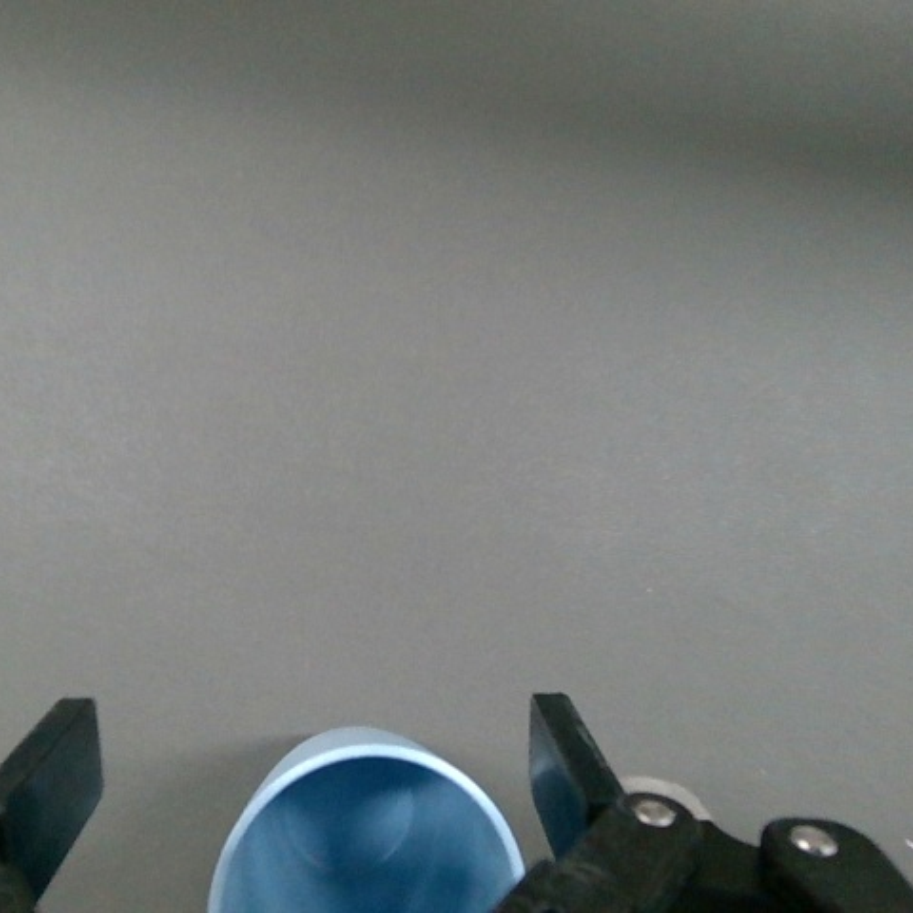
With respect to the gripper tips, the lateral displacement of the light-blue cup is 1cm right.
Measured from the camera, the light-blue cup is 28cm away.
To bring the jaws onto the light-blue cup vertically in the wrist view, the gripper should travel 8cm down.
